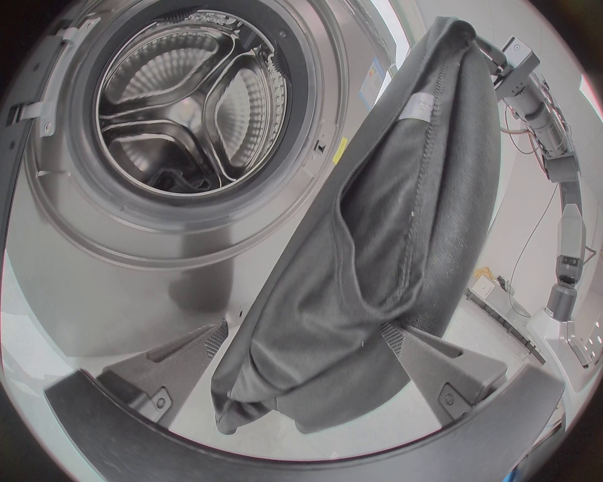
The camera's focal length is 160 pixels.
Input: Distance, the surface at (210, 319) to the surface at (299, 214)?
Output: 28.5 cm.
Input: Can you tell if the surface at (210, 319) is more than 50 cm away from the camera? Answer yes or no.
Output: No.
Input: Estimate how far from the lens the surface at (330, 125) is.
Output: 25.0 cm.
Input: If you stretched a string from the surface at (194, 149) straight to the surface at (289, 215), how long would it be?
Output: 32.3 cm.
